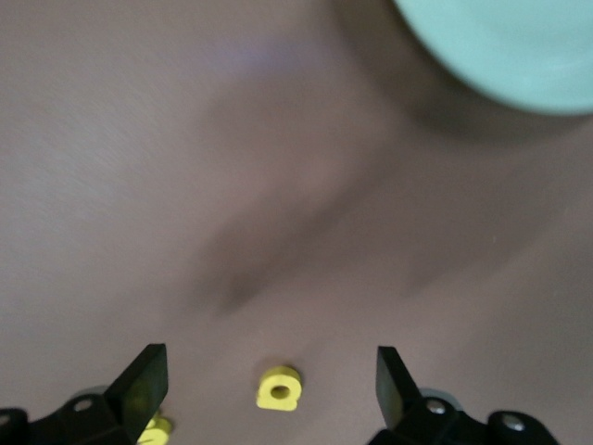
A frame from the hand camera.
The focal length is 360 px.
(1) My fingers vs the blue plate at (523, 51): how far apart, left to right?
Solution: 114 millimetres right.
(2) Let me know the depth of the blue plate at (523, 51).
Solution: 162 millimetres.
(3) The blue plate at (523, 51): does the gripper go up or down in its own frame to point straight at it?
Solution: Up.
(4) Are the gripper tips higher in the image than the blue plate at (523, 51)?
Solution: No.
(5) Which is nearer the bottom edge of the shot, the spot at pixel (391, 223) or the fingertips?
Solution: The fingertips.
